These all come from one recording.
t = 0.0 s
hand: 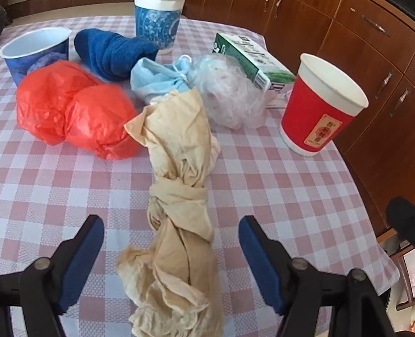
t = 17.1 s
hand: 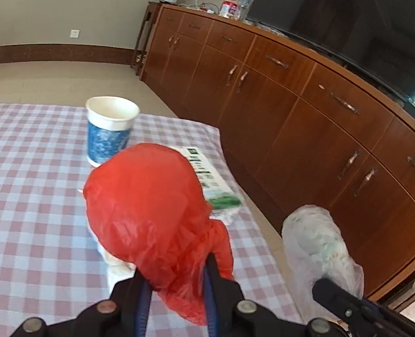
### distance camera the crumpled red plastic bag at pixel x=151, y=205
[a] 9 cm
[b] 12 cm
a

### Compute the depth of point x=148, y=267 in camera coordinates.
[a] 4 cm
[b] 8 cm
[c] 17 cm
b

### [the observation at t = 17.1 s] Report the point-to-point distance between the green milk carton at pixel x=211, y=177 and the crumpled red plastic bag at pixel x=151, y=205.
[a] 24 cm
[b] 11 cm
a

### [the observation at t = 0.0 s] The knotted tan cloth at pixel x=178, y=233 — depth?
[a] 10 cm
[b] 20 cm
a

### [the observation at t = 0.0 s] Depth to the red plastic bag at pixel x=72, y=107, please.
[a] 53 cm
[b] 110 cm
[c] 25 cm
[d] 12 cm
d

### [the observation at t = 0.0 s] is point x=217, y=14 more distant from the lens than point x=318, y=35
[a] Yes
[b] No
a

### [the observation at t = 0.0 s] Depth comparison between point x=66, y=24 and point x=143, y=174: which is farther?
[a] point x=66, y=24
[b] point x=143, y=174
a

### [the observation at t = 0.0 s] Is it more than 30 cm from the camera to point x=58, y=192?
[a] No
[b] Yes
a

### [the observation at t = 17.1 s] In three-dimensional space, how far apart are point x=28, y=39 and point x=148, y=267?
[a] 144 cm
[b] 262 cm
b

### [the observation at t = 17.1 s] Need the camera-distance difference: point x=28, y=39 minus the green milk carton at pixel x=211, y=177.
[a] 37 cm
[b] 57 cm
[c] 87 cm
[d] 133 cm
d

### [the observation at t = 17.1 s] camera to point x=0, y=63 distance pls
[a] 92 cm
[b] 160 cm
b

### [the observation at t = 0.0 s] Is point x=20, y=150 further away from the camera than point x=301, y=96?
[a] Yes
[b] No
b

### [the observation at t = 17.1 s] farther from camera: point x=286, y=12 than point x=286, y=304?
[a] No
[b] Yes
b

